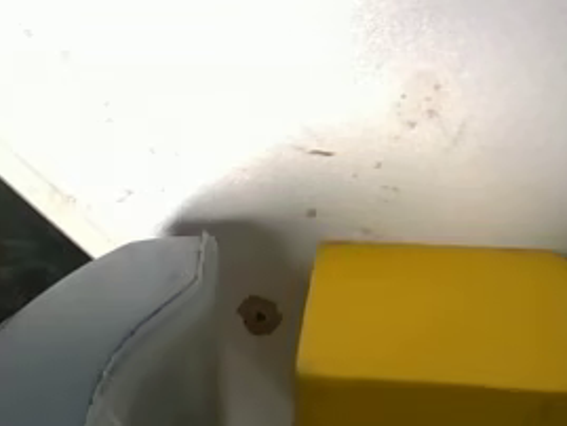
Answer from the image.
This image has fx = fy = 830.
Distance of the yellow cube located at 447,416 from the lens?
Somewhere near 4.1 inches.

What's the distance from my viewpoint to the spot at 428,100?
Somewhere near 5.1 inches.

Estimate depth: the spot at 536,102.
The camera is 5.1 inches from the spot at 536,102.

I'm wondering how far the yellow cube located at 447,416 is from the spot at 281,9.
Around 2.5 inches.

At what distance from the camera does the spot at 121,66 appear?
Close to 5.2 inches.

